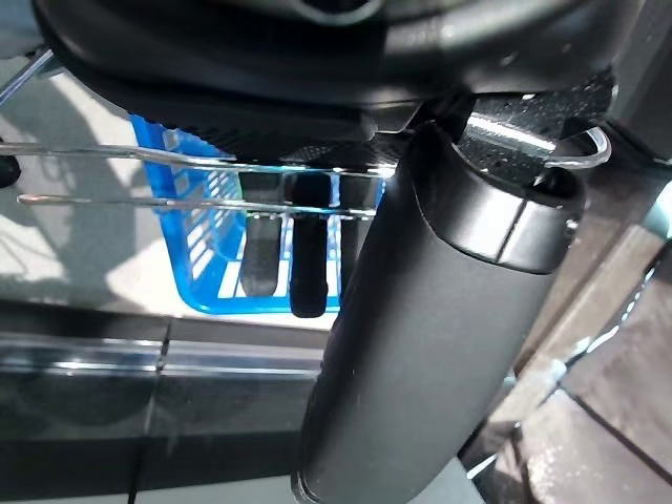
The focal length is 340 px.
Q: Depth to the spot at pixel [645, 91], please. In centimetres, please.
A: 54.7 centimetres
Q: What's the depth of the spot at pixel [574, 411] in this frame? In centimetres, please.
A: 93.7 centimetres
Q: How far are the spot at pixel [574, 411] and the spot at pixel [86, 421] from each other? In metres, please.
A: 1.135 metres
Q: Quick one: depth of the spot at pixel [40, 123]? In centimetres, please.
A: 46.5 centimetres
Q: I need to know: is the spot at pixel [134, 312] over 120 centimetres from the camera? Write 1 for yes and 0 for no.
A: 0
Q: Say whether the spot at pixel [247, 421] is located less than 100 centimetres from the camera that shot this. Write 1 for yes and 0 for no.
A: 1
